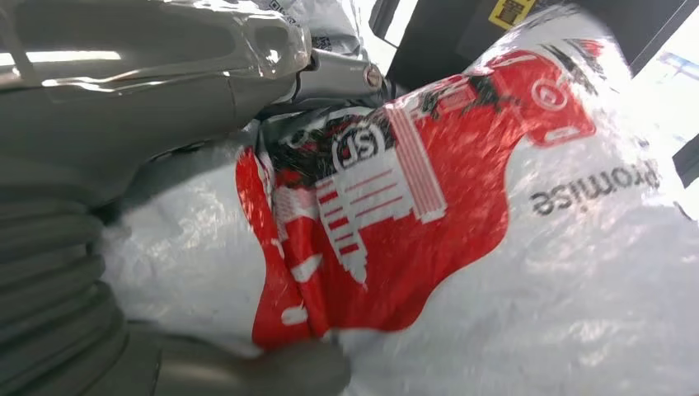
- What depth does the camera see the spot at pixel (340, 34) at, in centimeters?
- Roughly 22.4 cm
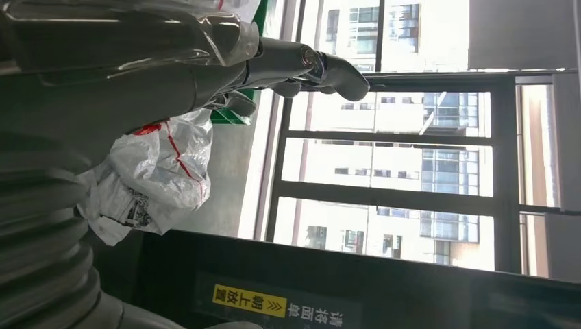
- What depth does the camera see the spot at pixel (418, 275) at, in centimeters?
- Roughly 29.5 cm
